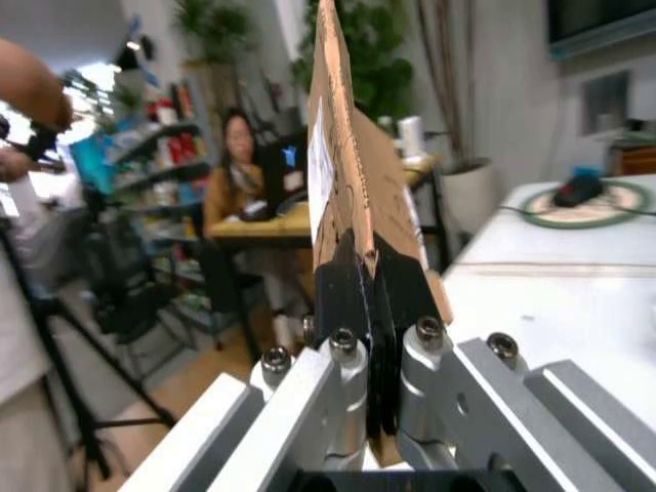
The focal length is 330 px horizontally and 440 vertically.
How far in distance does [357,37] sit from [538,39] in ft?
3.992

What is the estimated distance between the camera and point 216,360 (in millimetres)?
2286

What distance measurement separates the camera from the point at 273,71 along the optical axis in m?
3.455

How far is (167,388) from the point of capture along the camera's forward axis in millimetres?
2198

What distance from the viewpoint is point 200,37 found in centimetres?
337.0

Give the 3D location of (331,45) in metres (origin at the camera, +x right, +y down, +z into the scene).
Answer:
(0.002, -0.077, 0.168)

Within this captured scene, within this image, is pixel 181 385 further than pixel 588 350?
Yes

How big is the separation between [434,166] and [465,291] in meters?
1.123

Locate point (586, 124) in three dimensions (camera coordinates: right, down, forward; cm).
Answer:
(127.1, -44.8, 161.4)

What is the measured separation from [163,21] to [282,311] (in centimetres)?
290.4

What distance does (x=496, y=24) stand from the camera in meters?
2.256

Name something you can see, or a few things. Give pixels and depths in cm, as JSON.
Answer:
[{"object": "board", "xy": [354, 174], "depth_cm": 13.6}]

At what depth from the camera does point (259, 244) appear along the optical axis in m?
1.539

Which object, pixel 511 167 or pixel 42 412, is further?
pixel 511 167

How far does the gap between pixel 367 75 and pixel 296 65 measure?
2.095 feet

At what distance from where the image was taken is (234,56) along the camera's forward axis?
343.4 centimetres

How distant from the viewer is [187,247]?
2827mm
